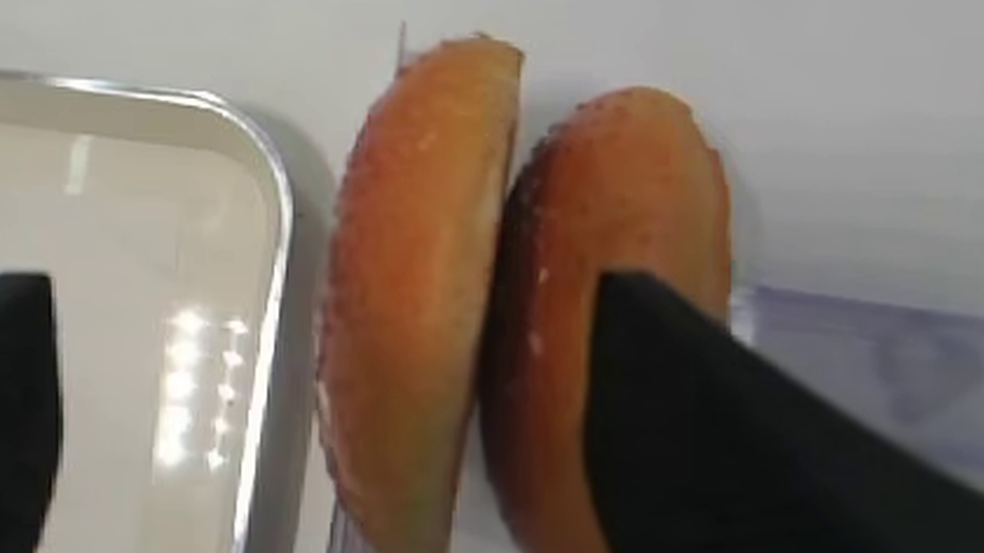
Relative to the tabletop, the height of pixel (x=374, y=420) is one hundred five millimetres.
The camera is two hundred eighty-three millimetres above the tabletop.
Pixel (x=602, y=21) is zero millimetres above the tabletop.
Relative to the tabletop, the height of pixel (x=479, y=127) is one hundred four millimetres.
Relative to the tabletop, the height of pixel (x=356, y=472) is ninety-seven millimetres.
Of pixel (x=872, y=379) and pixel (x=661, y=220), pixel (x=661, y=220) is higher.
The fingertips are one hundred fifty-nine millimetres off the tabletop.
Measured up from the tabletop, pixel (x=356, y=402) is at one hundred three millimetres.
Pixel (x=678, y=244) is ninety-three millimetres above the tabletop.
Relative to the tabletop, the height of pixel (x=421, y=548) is ninety-one millimetres.
